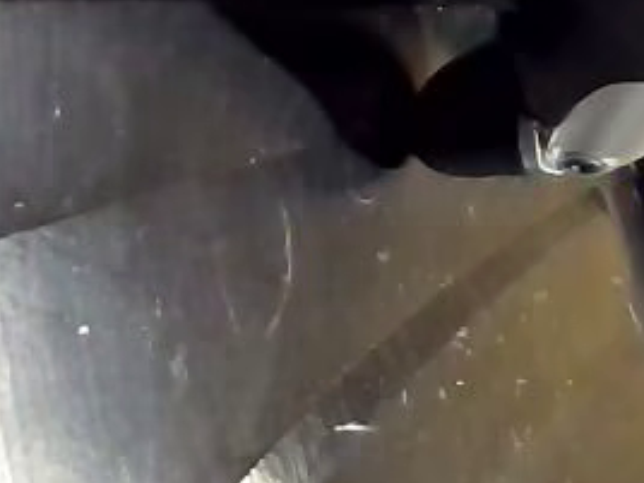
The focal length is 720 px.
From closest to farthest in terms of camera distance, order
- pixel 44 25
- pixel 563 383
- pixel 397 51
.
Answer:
1. pixel 44 25
2. pixel 397 51
3. pixel 563 383

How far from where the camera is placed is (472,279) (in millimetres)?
145

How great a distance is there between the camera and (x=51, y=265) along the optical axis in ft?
0.265

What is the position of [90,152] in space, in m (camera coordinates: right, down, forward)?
(-0.028, -0.011, 0.085)

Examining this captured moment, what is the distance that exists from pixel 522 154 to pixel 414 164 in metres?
0.024

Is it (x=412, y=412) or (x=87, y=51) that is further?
(x=412, y=412)

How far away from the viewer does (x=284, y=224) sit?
10.7 cm

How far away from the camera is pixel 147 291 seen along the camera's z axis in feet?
0.290

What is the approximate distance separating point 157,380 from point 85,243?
19 millimetres

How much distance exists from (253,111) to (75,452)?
51 millimetres

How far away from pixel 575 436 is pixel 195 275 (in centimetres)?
11.2

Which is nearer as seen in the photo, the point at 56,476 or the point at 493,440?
the point at 56,476

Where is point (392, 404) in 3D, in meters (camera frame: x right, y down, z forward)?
(0.011, 0.028, 0.125)

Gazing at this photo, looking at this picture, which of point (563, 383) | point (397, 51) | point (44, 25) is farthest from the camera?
point (563, 383)

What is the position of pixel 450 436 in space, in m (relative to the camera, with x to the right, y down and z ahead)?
(0.023, 0.036, 0.138)

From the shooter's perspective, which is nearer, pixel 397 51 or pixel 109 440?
pixel 109 440

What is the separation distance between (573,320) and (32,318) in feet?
0.425

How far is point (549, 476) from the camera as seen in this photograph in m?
0.161

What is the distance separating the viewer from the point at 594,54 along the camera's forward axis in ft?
0.281

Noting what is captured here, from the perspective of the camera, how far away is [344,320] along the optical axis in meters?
0.117

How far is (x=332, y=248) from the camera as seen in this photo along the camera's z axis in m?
0.115

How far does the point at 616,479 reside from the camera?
0.182m

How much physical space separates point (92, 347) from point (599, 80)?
0.067 m
